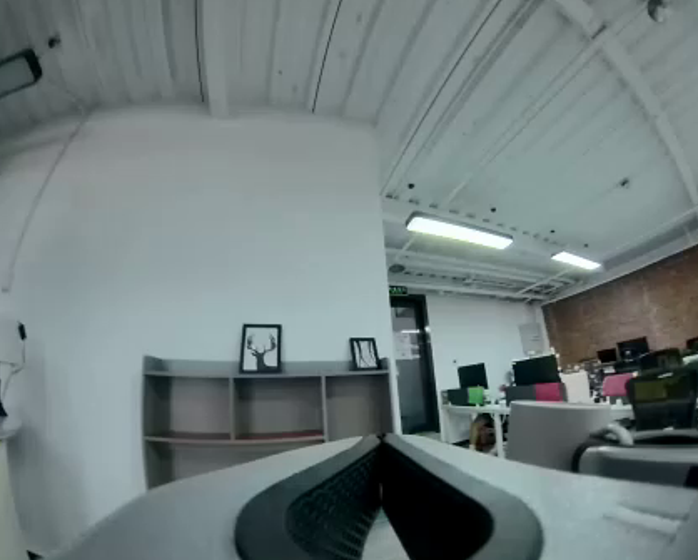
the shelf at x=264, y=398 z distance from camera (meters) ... 0.87
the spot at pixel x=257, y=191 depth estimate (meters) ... 1.25
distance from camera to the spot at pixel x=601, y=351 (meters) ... 3.02
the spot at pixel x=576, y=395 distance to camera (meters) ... 1.61
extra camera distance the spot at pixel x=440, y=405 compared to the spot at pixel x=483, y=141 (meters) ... 1.65
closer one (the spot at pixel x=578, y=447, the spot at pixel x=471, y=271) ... spot at pixel x=578, y=447
